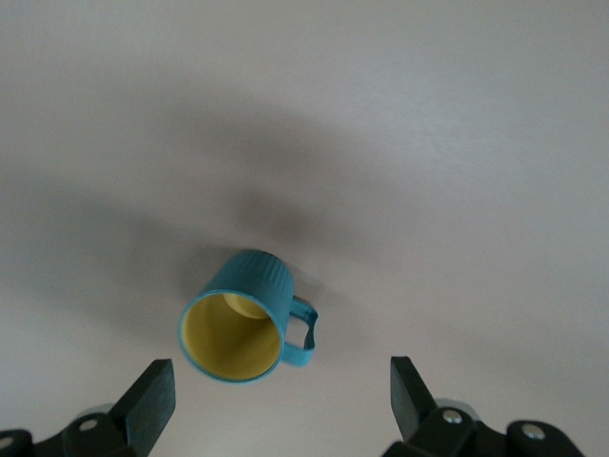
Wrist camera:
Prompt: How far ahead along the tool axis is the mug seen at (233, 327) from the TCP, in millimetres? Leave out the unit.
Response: 181

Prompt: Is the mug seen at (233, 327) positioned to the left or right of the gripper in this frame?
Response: left

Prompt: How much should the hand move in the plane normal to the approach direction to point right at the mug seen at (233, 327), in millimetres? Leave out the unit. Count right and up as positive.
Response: [-57, -54]

